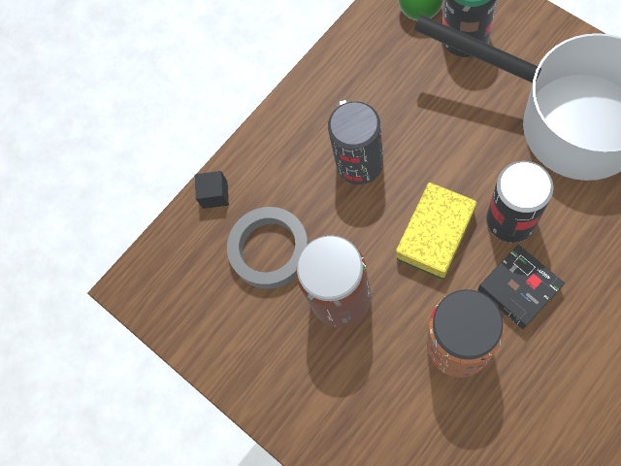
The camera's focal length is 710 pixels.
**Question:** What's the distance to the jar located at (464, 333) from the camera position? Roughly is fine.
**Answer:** Approximately 762mm.

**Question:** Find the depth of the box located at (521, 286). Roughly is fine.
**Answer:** The depth is 882mm.

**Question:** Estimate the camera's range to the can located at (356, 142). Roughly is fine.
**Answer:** Around 871mm.

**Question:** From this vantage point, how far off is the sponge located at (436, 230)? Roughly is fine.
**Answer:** 910mm, roughly.

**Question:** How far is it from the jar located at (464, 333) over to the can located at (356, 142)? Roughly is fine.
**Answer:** About 269mm.

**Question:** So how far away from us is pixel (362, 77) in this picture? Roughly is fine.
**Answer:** 1039mm.

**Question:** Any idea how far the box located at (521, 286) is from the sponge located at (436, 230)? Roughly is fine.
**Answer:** Roughly 128mm in a straight line.

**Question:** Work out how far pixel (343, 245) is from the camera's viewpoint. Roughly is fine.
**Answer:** Maybe 802mm.

